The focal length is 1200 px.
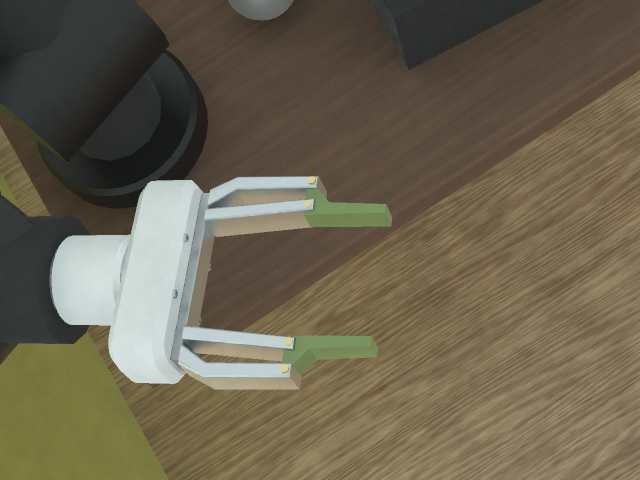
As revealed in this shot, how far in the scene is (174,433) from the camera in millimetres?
1571

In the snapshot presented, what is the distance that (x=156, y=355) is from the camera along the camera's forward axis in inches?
24.87

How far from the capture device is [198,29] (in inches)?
36.93

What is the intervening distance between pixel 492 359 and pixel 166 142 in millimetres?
759

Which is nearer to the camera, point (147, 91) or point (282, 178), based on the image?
point (282, 178)

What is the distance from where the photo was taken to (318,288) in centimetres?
159.4

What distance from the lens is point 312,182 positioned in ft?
2.179

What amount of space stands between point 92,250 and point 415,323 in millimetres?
928

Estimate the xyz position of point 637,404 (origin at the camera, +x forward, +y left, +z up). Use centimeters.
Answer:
(146.7, -38.9, -20.2)

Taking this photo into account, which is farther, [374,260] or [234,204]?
[374,260]

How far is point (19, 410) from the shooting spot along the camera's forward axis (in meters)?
1.155

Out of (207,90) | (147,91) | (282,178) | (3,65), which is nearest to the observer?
(282,178)

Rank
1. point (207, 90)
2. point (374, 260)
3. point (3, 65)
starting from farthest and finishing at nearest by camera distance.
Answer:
point (374, 260) → point (207, 90) → point (3, 65)

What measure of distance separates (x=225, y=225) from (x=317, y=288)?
3.023 ft

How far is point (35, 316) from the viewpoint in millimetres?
662

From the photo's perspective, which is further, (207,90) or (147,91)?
(207,90)

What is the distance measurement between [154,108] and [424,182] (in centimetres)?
20.3

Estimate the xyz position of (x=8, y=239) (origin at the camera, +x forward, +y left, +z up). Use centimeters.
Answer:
(66.9, 17.4, 0.0)

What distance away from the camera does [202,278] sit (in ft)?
2.196

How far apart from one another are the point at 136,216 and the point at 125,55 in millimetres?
149

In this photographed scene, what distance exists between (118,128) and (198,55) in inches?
4.81

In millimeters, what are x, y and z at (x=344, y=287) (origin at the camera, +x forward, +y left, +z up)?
(1587, -33, -63)

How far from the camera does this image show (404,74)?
0.891 m
